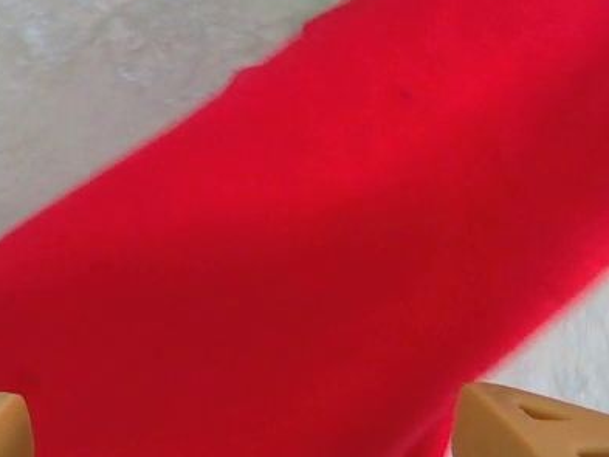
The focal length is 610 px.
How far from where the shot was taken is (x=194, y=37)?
0.353 meters

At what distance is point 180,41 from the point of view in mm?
348

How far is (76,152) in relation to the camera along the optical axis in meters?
0.297

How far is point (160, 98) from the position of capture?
32.8 cm

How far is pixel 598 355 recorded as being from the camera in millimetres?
375

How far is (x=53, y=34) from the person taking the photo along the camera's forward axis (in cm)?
31.7

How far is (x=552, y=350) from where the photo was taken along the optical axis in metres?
0.363

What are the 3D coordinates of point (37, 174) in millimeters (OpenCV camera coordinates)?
(-132, -27, 285)

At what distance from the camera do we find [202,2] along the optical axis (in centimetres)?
36.6

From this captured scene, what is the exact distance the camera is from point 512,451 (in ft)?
0.266

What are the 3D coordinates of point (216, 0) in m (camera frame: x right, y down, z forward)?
(-0.056, -0.144, 0.370)

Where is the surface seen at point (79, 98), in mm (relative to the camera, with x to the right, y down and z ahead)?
(-120, -70, 309)
